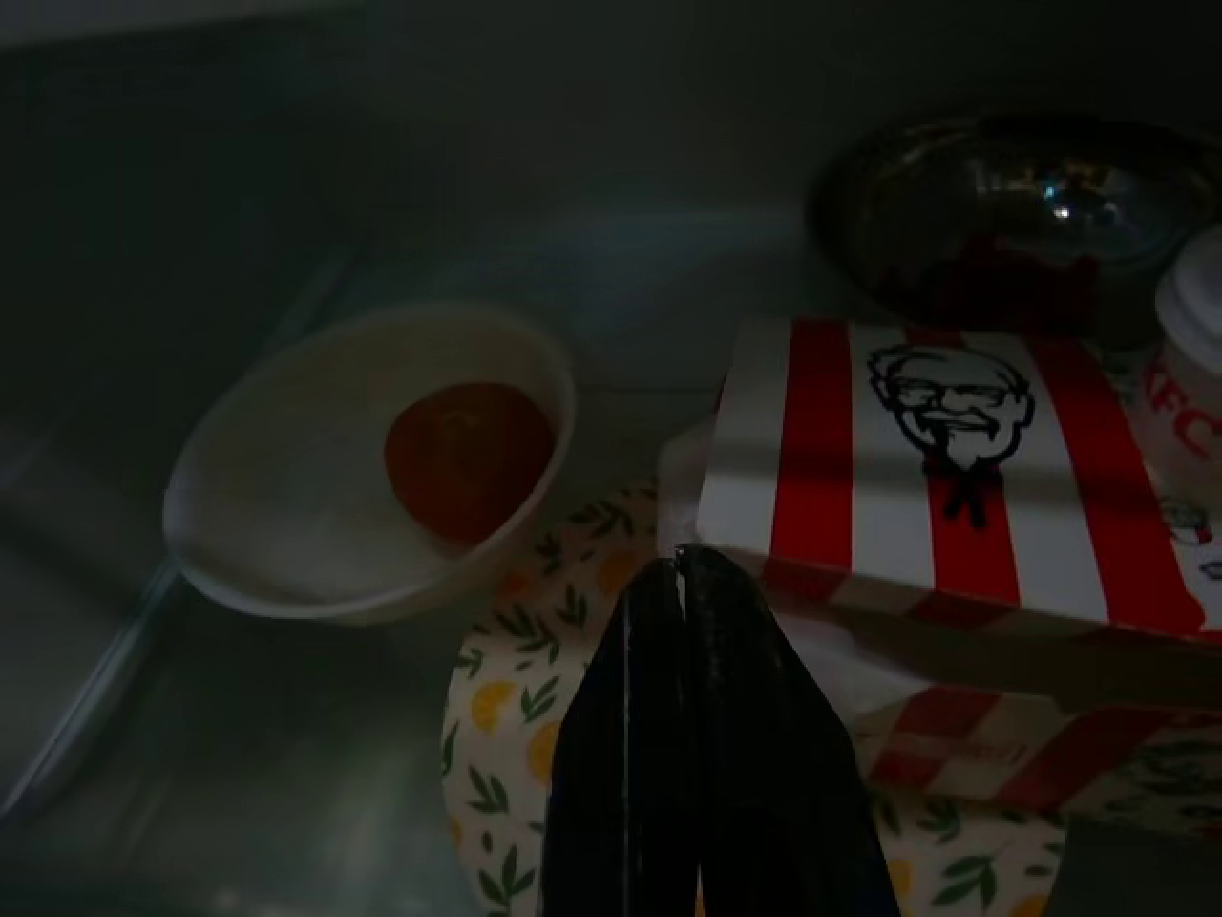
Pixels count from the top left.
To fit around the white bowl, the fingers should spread 12.8 centimetres.
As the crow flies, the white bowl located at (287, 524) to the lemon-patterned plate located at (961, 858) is 20.8 centimetres.
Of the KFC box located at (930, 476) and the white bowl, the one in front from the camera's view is the KFC box.
